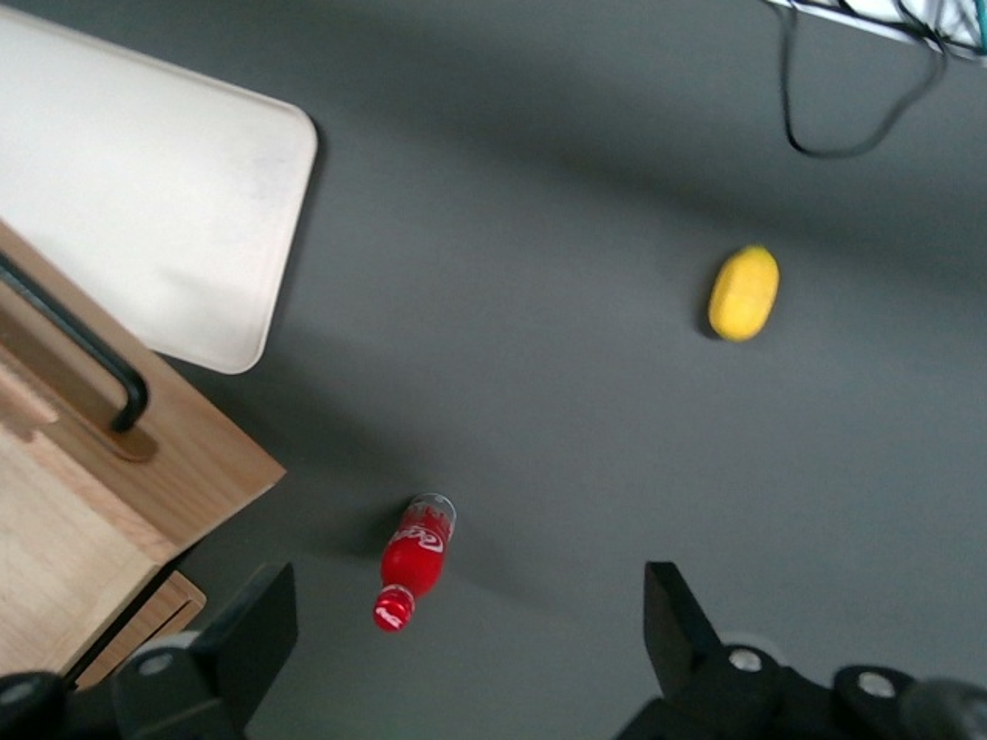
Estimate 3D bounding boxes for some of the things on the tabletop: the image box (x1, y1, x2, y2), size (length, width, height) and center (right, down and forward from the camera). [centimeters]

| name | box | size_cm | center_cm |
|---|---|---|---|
| red soda bottle | [373, 493, 456, 632] | [4.9, 4.1, 18.9] | [-6.6, 15.7, 53.2] |
| yellow lemon | [708, 245, 780, 342] | [8.6, 5.0, 5.0] | [22.9, -7.2, 55.4] |

